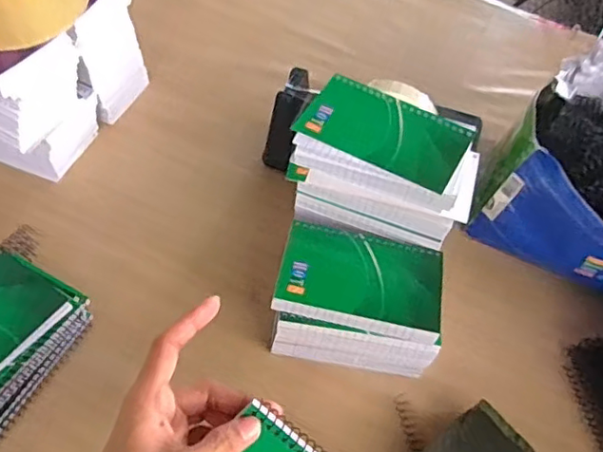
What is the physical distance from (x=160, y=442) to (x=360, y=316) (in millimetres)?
186

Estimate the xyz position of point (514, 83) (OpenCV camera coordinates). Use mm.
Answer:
(278, -188, 782)

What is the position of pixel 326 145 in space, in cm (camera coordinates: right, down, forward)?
(1.9, -6.3, 46.2)

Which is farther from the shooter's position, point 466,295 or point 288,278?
point 466,295

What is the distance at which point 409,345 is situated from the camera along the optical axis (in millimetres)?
464

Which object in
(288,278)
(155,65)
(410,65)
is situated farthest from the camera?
(410,65)

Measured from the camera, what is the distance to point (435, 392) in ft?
1.62

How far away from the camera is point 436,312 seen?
1.498ft

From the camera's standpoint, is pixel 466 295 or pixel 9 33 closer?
pixel 9 33

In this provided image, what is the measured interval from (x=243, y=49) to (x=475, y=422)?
581 millimetres

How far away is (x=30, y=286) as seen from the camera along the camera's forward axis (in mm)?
444

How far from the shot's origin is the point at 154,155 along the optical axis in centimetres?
63.8

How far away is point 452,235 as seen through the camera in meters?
0.60

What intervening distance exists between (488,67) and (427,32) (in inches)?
3.99

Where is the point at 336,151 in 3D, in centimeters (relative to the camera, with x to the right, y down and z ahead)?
(2.6, -5.9, 46.1)

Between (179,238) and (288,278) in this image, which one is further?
(179,238)

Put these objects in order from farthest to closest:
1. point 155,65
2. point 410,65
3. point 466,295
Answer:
point 410,65, point 155,65, point 466,295

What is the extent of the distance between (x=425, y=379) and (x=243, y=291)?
0.596 feet

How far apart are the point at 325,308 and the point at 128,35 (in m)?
0.38

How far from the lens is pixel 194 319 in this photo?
0.37 m

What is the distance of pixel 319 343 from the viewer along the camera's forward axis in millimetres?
476

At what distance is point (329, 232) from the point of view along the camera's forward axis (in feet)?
1.63

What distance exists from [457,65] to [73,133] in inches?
20.11
